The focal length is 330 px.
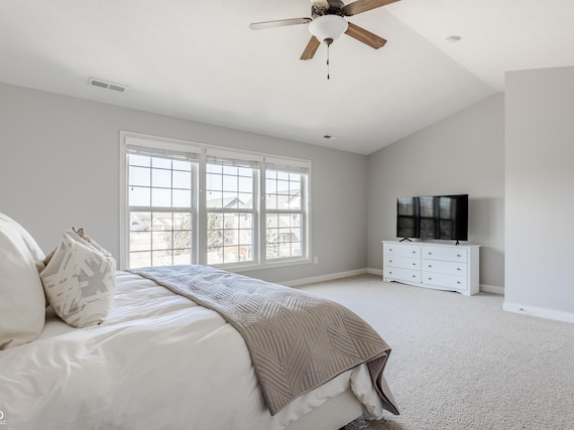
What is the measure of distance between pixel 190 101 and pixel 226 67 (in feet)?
2.33

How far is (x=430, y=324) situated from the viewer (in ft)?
10.8

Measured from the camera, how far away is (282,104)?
4180mm

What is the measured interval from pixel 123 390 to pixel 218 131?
12.8ft

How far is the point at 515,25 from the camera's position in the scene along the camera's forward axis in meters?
2.85

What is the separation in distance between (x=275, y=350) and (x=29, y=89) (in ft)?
11.8

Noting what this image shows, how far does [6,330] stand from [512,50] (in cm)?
435

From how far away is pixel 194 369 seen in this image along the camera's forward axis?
116cm

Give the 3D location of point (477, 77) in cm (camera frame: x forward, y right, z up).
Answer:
(415, 243, 176)

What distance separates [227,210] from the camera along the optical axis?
464 cm

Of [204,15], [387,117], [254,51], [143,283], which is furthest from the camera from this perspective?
[387,117]

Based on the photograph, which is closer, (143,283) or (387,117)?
(143,283)

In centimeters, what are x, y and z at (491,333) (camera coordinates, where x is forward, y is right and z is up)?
(301, 189, -110)

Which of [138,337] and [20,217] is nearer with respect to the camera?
[138,337]

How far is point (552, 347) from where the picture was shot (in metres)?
2.65

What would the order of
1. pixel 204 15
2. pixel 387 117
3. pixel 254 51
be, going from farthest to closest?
pixel 387 117 → pixel 254 51 → pixel 204 15

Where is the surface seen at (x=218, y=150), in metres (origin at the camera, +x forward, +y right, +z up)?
(4.52, -0.92, 0.87)

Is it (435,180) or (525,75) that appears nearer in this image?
(525,75)

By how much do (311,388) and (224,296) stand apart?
625mm

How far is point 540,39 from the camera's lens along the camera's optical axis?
298 cm

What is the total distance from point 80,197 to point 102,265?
2510 mm

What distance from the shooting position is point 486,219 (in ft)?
15.7

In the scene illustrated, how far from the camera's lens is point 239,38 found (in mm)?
3006
